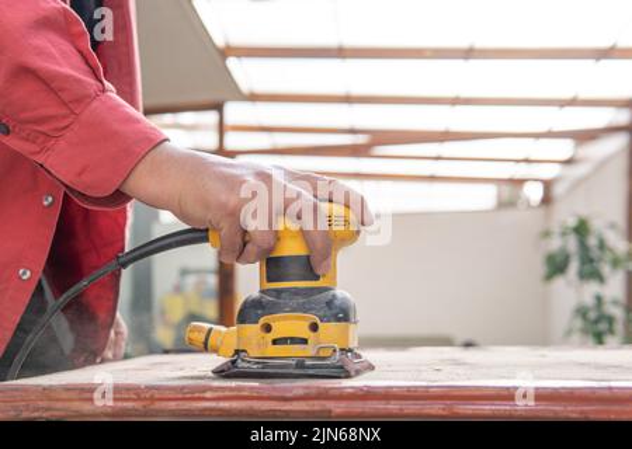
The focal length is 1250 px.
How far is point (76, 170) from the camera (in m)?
0.957
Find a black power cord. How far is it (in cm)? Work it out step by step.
Pixel: (100, 274)
Opposite edges: (6, 379), (205, 229)
Apparent size = √((205 - 6)² + (379 - 229)²) = 249 px
True size ≈ 20.0 cm
Distance from the camera = focal length × true size / apparent size = 1250 × 20.0 / 249 = 100.4 cm
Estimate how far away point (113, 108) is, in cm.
95.8
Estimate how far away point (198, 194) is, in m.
0.958
